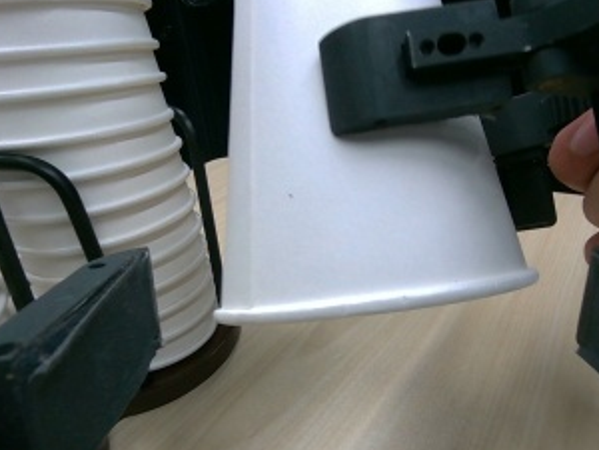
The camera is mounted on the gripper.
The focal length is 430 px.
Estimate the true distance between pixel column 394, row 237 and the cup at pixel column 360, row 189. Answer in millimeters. 11
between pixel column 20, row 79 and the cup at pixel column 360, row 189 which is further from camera pixel column 20, row 79
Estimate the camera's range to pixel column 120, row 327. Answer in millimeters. 88
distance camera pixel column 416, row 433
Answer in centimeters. 18.0
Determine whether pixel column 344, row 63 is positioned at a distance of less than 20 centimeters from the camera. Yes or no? Yes
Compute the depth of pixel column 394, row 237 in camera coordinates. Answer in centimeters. 8.0
